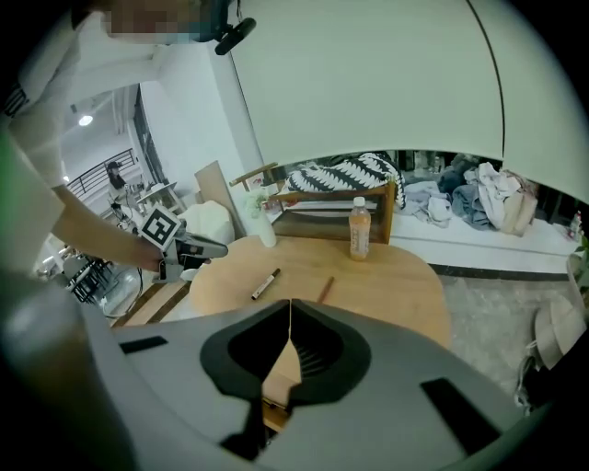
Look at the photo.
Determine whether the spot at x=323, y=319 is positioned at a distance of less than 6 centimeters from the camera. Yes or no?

no

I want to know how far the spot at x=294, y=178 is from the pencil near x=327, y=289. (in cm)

43.7 centimeters

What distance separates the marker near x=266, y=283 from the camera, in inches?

19.2 inches

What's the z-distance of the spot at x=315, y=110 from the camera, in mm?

729 millimeters

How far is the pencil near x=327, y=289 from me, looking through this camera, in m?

0.405 meters

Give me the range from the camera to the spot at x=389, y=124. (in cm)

57.2 centimeters

